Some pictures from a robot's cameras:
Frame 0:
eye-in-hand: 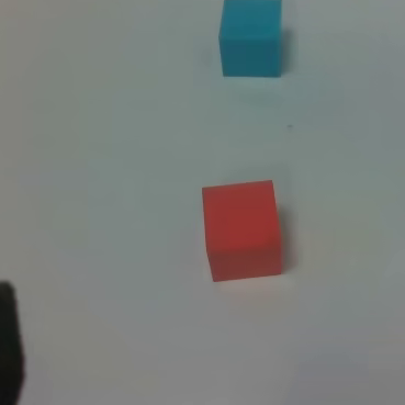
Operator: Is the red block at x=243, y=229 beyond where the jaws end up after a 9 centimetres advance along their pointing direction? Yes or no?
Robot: Yes.
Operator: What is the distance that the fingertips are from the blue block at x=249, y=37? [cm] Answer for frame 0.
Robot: 34 centimetres.
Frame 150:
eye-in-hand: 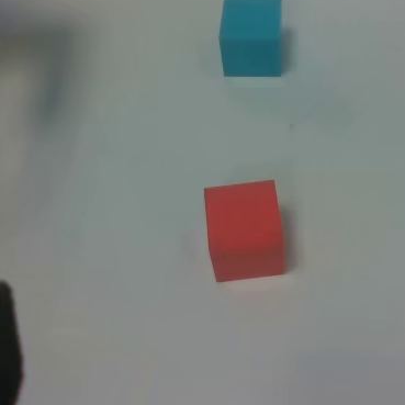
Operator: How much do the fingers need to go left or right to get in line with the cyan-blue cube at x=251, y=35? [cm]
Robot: 2 centimetres to the right.
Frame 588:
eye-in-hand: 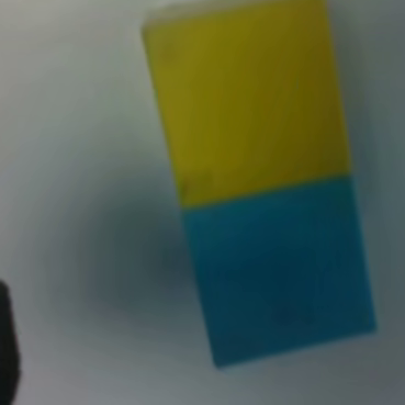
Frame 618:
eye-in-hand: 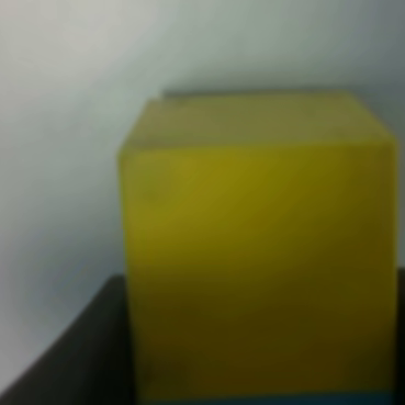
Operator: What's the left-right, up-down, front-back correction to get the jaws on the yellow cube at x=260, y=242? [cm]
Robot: 0 centimetres to the right; 2 centimetres up; 1 centimetre back.
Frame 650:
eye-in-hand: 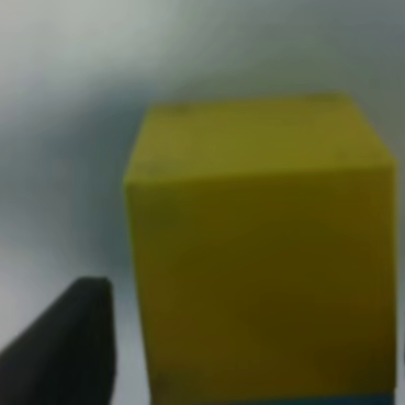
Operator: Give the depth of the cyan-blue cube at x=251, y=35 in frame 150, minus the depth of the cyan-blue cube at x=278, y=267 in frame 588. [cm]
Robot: 28 centimetres.
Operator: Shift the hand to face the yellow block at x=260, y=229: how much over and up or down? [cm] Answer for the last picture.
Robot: 0 centimetres to the right; 2 centimetres up.
